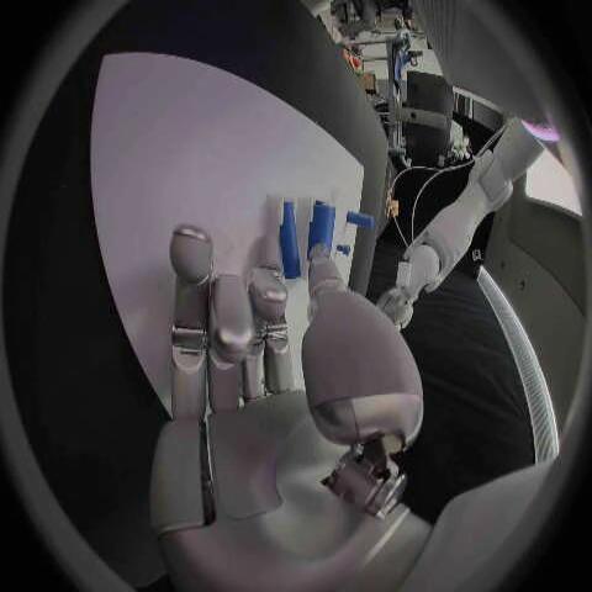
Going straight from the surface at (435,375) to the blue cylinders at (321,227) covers 132.9 centimetres.
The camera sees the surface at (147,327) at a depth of 6.9 centimetres.
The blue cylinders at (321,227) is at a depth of 14.0 centimetres.
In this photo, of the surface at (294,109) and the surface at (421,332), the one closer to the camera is the surface at (294,109).
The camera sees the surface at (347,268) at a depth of 32.1 centimetres.
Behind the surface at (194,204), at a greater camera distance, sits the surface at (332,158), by 9.9 centimetres.
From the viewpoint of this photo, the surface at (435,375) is 86.4 centimetres away.
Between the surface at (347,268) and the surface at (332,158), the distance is 18.3 centimetres.
